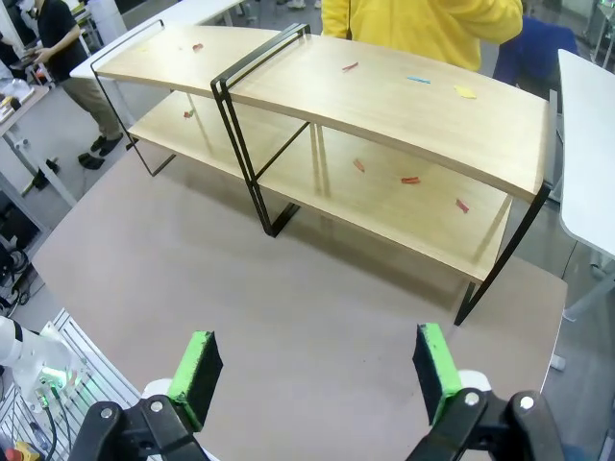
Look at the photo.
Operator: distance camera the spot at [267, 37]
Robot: I'd estimate 20.5 inches.
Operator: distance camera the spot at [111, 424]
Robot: I'd estimate 2.9 inches.
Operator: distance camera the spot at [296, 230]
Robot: I'd estimate 27.9 inches.
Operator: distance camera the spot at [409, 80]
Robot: I'd estimate 15.7 inches.
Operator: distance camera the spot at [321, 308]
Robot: I'd estimate 24.0 inches.
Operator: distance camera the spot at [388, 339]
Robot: I'd estimate 22.1 inches.
